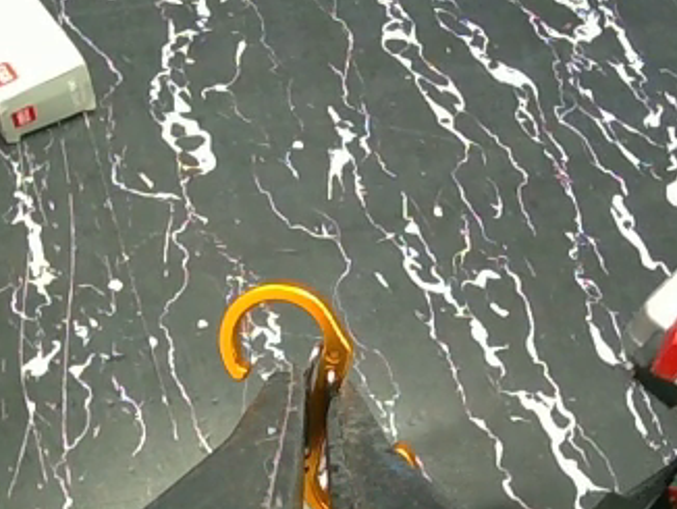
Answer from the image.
Out of point 169,399 and point 642,131, which one is the farther away? point 642,131
Out of point 15,23 and point 333,429, which one is the farther away? point 15,23
Out of point 244,198 and point 351,493, which one is the farther away? point 244,198
Straight-line distance, point 335,84 to point 642,131 in mm? Number only. 208
Report the depth value at point 335,84. Use mm. Number only. 505
Could you work out the distance between point 244,198 and point 333,429 in mm? Number only. 351
How far is point 169,399 to point 15,23 in mm? Number only. 215
